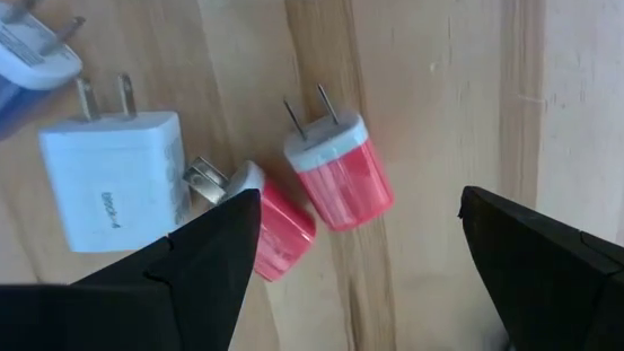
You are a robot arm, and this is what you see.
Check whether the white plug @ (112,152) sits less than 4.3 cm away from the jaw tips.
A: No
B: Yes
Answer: A
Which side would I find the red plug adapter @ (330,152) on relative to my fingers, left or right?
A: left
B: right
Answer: A
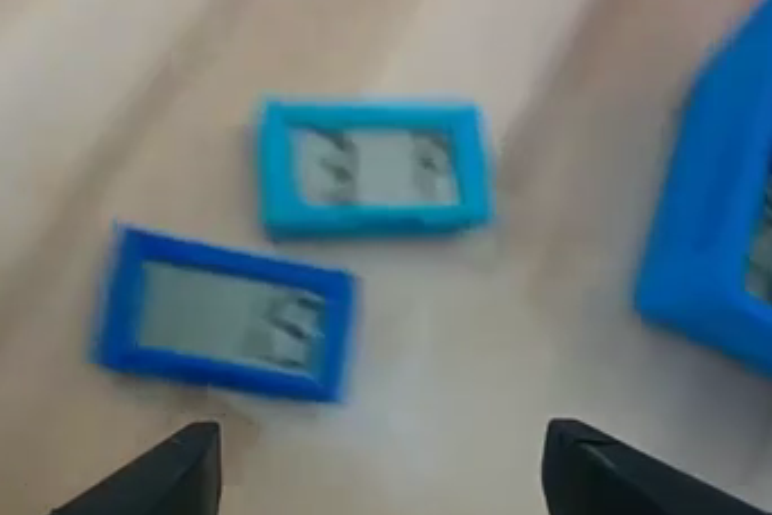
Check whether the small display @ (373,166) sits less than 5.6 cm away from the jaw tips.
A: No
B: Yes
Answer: A
